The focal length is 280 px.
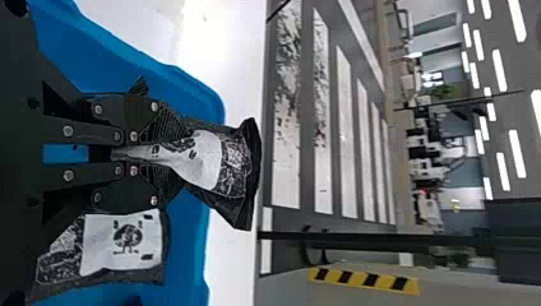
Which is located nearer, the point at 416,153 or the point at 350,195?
the point at 350,195

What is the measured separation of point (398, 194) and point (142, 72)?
6.448 meters

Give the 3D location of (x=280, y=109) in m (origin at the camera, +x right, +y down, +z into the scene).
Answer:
(0.044, -0.332, 2.144)

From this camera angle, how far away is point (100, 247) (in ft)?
0.726

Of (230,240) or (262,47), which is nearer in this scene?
(230,240)

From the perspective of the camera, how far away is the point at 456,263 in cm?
570.2

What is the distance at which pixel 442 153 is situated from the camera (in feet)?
20.733

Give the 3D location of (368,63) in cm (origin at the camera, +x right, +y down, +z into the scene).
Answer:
(173.5, -164.7, 511.1)

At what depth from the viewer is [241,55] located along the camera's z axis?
49.2 centimetres

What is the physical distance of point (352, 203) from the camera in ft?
11.022

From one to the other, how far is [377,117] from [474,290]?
3920 mm

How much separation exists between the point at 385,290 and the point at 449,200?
16.986 feet

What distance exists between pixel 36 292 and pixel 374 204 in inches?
176.31

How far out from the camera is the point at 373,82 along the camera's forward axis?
5.289m

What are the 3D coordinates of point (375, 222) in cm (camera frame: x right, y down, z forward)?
(153.7, 107.3, 418.8)

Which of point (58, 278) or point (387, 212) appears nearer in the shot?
point (58, 278)

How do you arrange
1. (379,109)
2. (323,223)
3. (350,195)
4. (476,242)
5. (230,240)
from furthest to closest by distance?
(379,109)
(350,195)
(323,223)
(476,242)
(230,240)

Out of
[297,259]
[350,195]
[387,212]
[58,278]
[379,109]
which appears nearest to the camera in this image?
[58,278]

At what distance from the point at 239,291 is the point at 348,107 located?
356.2cm

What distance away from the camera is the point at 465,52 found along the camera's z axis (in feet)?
20.123

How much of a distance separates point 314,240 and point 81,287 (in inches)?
52.73

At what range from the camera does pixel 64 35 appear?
0.205m

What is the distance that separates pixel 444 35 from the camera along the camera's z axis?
6296mm
